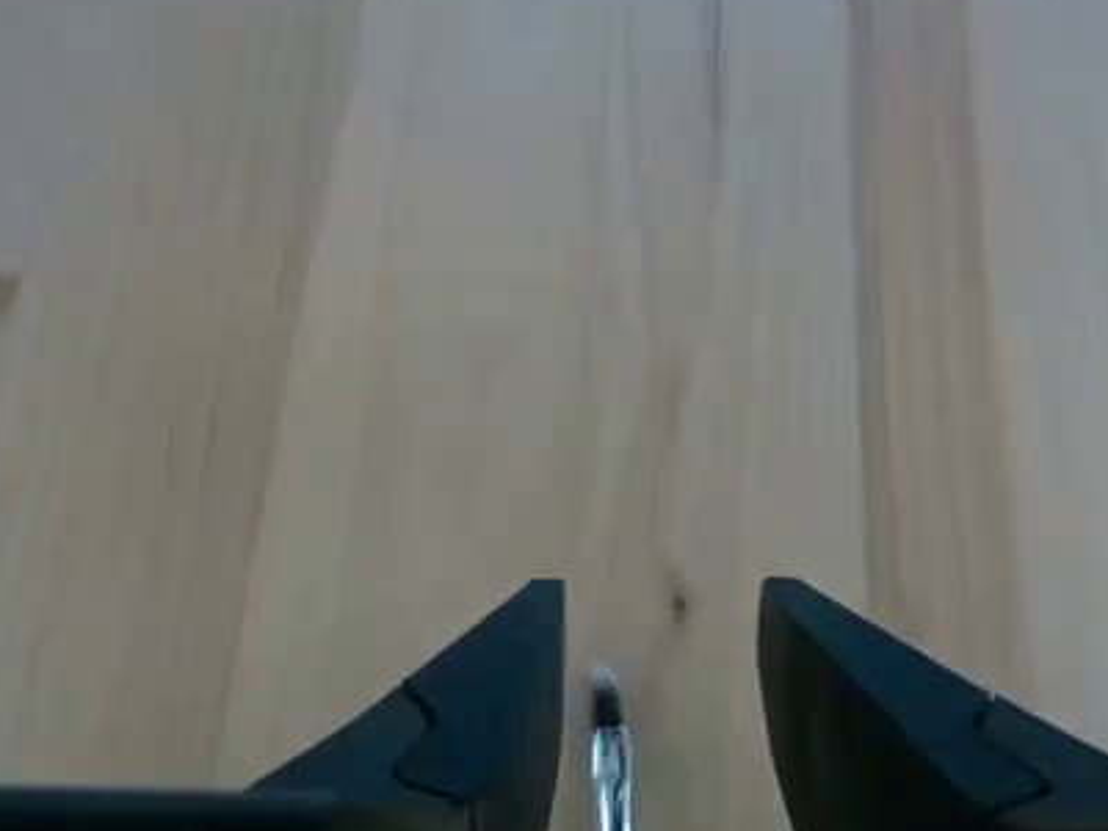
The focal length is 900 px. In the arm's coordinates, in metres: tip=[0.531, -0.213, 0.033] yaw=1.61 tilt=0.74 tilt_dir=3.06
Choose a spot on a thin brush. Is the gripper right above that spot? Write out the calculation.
Thin brush: pixel (614, 790)
Going straight down, the gripper lands at: (615, 658)
Offset right in the picture ≈ -0.001 m
Offset up in the picture ≈ -0.018 m
Picture right, in the arm's axes = (cos(yaw), sin(yaw)) = (cos(1.61), sin(1.61)) = (-0.039, 0.999)
Picture up, in the arm's axes = (-sin(yaw), cos(yaw)) = (-0.999, -0.039)
Move = offset right * picture right + offset up * picture up = -0.001 * (-0.039, 0.999) + (-0.018) * (-0.999, -0.039) = (0.018, 0.000) m
New position = tip + move = (0.531, -0.213) + (0.018, 0.000) = (0.549, -0.213) m
Distance to move = sqrt(0.018^2 + 0.000^2) = 0.018 m
Lined up (within 0.02 m)? 0.018 < 0.02, so yes
